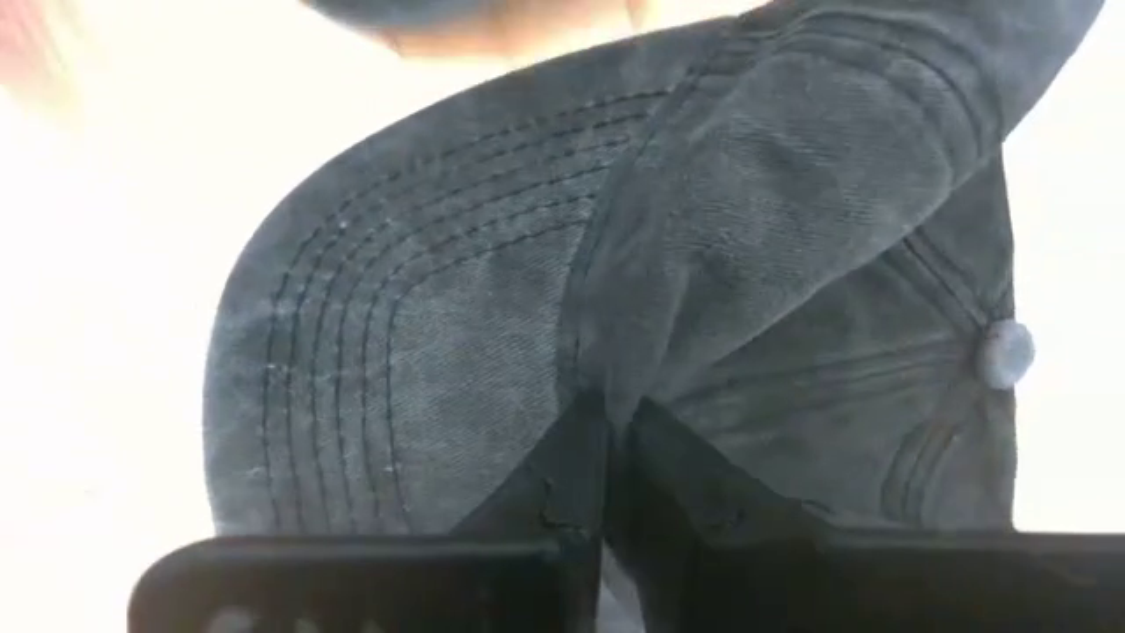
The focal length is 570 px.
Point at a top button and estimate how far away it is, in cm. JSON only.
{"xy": [1006, 354], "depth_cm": 13.5}
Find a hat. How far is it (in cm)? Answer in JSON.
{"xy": [686, 222], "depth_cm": 10.5}
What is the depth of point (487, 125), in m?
0.111
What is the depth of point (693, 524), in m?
0.064
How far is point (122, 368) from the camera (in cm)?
14.0
